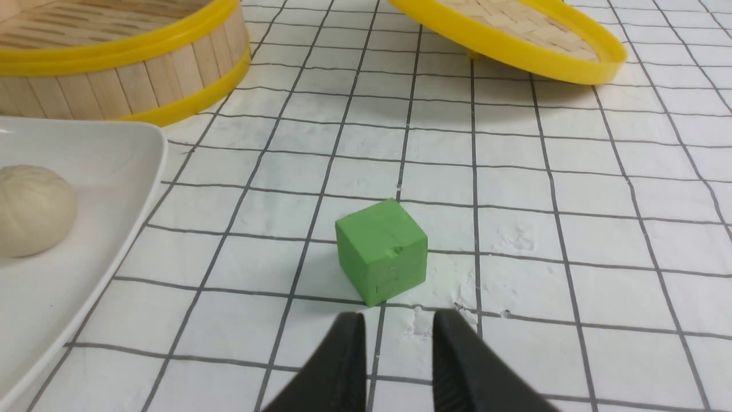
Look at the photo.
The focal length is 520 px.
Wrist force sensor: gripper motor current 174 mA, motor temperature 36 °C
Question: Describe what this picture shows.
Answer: A green cube sits on a white surface with a dark grid of lines, with a white dish holding a pale bun at the left, yellow-rimmed baskets at the back and dark gripper fingers at the bottom.

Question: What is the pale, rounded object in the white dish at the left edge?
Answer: A bun

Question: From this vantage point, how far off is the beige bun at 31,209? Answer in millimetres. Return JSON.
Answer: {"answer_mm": 264}

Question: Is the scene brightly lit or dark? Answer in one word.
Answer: Bright

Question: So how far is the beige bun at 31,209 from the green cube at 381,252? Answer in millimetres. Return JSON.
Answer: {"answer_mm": 179}

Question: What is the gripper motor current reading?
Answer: 174 mA

